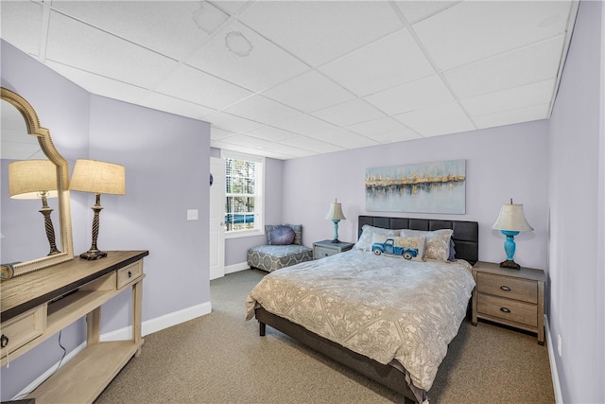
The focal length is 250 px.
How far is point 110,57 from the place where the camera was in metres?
1.80

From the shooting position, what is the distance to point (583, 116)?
1193 millimetres

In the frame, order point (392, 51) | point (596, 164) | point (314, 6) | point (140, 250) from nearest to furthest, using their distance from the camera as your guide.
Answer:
point (596, 164) → point (314, 6) → point (392, 51) → point (140, 250)

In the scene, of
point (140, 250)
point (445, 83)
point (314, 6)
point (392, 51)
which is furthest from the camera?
point (140, 250)

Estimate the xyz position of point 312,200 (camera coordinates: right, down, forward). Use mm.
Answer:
(208, -40, 5332)

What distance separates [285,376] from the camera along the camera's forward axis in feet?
6.84

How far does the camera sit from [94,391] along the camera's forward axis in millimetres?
1738

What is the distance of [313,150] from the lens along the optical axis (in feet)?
15.9

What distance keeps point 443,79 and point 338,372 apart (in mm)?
2562

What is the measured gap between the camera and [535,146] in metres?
3.00

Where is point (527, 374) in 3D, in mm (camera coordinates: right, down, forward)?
(1853, 1420, 2104)

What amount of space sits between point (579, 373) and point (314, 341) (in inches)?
64.2

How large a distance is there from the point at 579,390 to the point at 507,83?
2120 mm

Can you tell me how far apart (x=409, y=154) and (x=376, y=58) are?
8.24 feet

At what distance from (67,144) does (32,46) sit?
0.76m

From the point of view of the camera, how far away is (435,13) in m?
1.37

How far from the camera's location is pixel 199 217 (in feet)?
10.5

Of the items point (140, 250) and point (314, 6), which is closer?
point (314, 6)

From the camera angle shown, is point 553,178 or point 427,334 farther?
point 553,178

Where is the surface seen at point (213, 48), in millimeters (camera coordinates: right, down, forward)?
(-593, -1017, 1693)

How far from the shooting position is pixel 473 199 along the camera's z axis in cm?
344

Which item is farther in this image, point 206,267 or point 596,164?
point 206,267

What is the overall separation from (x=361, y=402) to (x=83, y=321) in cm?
254
